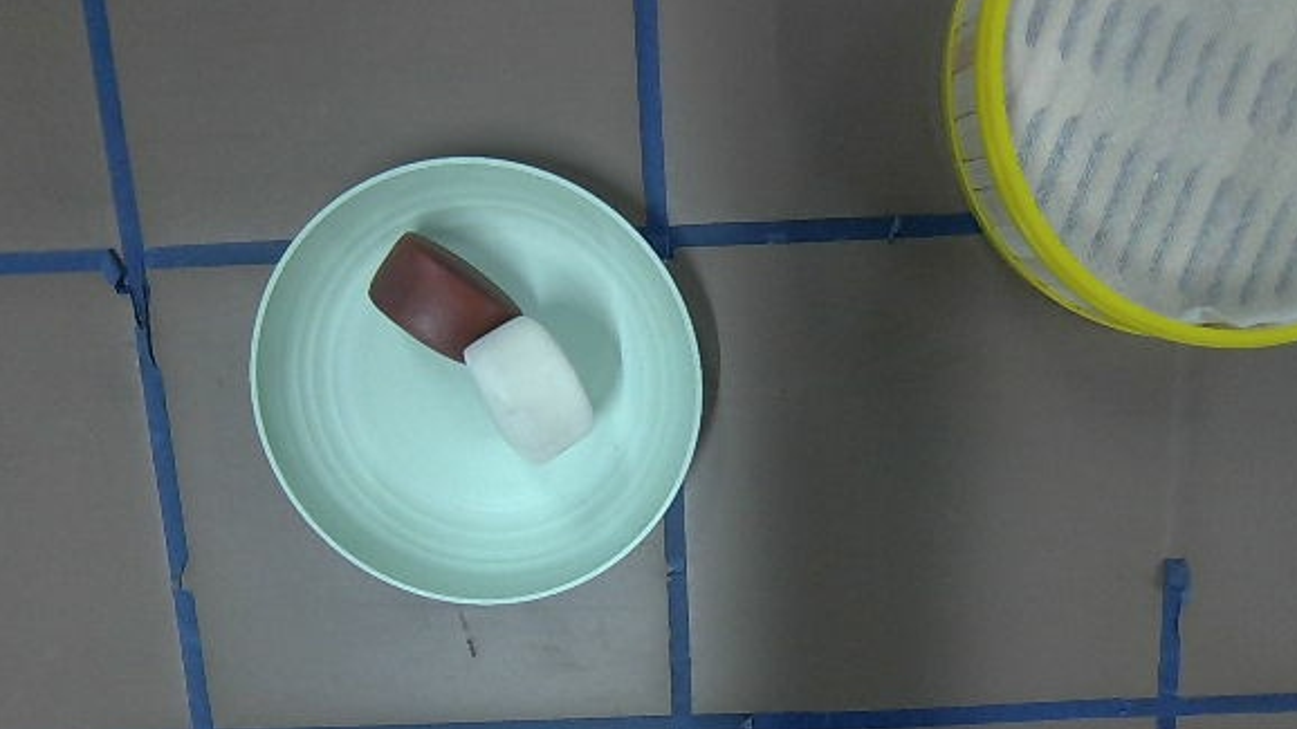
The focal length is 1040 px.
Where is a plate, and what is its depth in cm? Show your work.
Location: (389, 512)
Endpoints: (250, 381), (701, 381)
Span in the image = 701 − 250 = 451 px
True span ≈ 19.8 cm
Depth = focal length × true span ÷ span in the image = 1040 × 19.8 ÷ 451 = 45.7 cm
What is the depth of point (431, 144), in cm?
46.1
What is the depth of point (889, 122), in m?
0.458
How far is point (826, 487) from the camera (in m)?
0.495
